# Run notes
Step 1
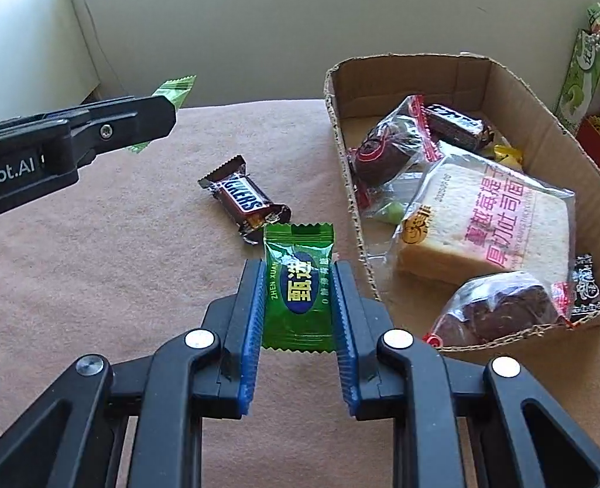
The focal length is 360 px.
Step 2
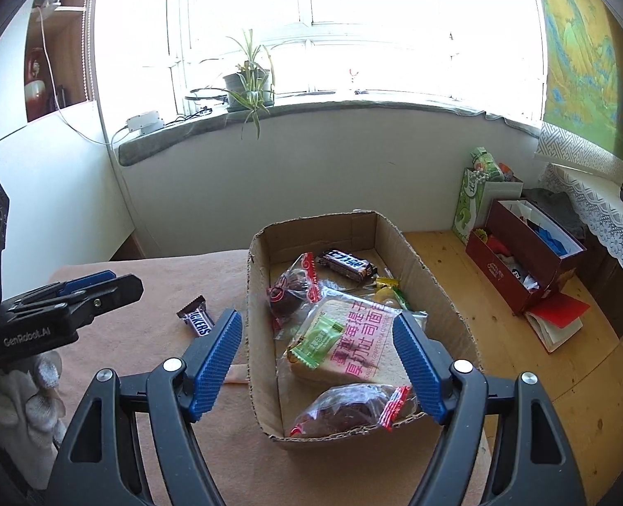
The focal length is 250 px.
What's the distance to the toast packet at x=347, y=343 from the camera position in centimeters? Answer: It's about 20.2 cm away.
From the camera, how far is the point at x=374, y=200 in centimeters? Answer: 76.5 cm, roughly.
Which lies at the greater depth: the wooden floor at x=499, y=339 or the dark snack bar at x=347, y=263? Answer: That's the wooden floor.
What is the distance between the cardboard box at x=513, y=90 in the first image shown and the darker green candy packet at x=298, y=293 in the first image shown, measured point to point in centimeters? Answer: 28.0 cm or so.
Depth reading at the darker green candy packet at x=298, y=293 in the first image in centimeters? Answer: Looks like 11.9 cm.
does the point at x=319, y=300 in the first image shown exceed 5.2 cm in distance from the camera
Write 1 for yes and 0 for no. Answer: 1
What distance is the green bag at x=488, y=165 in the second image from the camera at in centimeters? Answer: About 58.9 cm.
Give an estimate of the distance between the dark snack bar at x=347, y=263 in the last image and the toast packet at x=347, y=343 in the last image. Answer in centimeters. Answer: Looks like 12.2 cm.
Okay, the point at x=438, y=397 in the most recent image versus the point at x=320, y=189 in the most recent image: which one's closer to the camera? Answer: The point at x=438, y=397 in the most recent image is closest.
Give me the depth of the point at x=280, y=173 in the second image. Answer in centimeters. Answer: Estimated at 70.1 cm.
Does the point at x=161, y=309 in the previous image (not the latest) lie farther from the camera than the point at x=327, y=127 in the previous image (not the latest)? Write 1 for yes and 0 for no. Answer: 0
